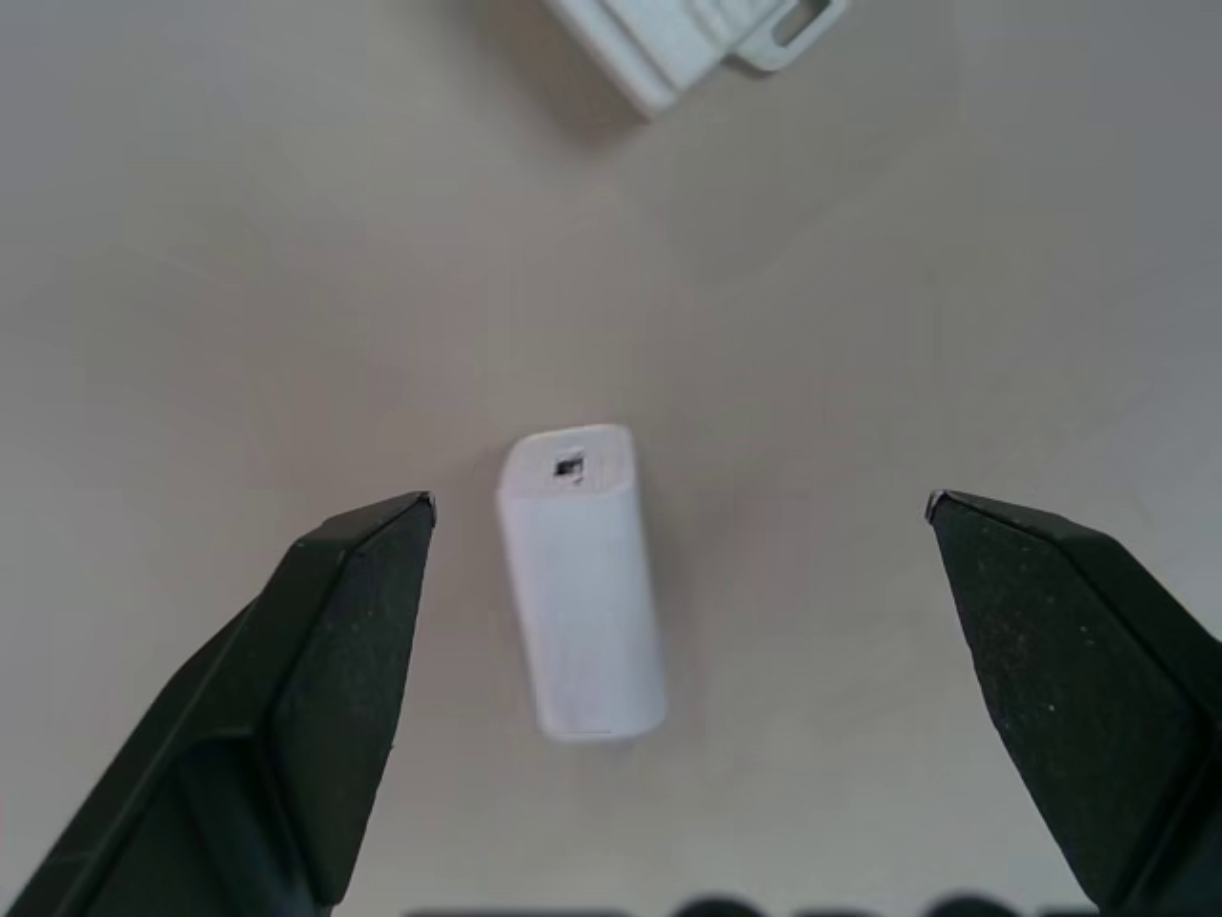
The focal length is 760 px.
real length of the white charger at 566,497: 2in
